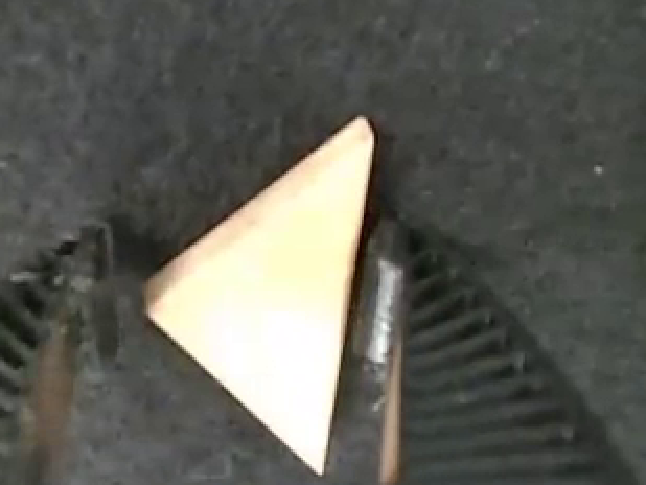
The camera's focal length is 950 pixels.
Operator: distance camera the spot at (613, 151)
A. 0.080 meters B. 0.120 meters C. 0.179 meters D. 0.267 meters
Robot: B
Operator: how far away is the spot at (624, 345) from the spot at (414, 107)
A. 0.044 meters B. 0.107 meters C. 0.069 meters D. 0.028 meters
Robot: A
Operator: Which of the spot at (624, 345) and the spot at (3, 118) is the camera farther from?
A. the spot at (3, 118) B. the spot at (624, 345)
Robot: B
